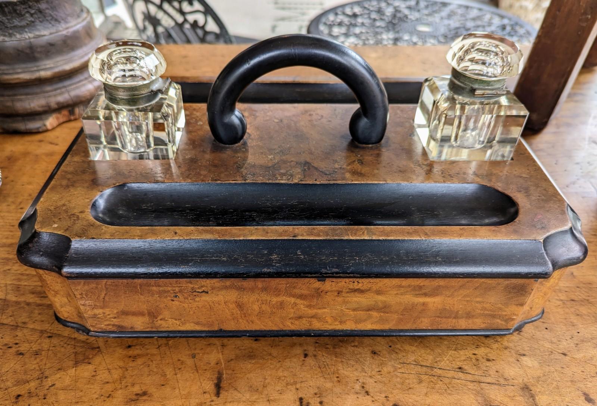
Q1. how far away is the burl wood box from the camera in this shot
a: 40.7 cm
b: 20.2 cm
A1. a

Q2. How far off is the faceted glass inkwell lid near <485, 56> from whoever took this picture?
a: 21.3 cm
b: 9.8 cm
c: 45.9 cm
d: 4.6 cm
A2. c

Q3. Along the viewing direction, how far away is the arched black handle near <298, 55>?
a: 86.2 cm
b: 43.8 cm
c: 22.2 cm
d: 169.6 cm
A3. b

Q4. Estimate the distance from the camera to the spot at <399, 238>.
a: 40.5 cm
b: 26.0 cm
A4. a

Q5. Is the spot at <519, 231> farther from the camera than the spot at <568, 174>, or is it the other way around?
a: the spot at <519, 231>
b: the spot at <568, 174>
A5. b

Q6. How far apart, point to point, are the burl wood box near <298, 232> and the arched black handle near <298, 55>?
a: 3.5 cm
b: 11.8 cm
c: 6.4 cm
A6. b

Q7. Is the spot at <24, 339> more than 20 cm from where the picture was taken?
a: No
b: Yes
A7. b

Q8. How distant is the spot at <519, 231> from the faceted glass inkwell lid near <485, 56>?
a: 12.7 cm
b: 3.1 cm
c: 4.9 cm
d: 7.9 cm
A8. a

